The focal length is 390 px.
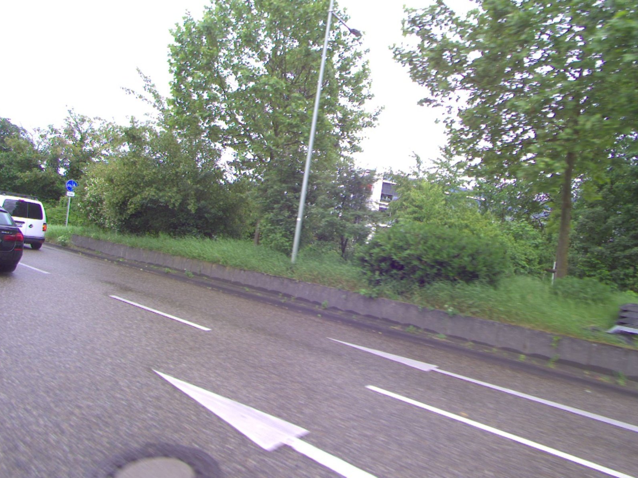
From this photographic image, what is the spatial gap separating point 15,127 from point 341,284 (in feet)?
117

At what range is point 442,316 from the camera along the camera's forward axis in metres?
8.09

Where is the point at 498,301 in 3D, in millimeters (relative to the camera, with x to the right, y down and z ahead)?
(3586, 1209, 7644)

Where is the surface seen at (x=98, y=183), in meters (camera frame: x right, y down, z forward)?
(-9.57, -2.32, 17.75)

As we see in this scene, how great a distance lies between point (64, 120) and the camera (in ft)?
105

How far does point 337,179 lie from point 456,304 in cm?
554

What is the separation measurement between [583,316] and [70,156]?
1302 inches

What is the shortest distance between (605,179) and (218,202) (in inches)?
486

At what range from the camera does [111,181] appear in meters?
15.4

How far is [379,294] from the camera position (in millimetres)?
9060

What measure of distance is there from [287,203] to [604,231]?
19.3 metres

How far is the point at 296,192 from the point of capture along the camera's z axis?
1233 centimetres

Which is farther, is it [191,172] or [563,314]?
[191,172]

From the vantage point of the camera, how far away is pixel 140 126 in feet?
48.6

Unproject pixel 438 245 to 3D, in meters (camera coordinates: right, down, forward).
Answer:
(2.63, 0.13, 8.55)

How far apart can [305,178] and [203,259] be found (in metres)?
4.45

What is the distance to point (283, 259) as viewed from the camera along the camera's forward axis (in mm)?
11411

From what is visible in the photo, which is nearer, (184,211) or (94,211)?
(184,211)

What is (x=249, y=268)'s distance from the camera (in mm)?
11620

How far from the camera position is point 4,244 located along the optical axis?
26.4 feet

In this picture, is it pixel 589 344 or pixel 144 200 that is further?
pixel 144 200

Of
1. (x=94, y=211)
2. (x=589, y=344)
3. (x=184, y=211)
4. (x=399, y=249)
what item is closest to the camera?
(x=589, y=344)

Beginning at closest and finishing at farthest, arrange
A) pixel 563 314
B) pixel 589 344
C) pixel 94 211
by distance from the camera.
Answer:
1. pixel 589 344
2. pixel 563 314
3. pixel 94 211
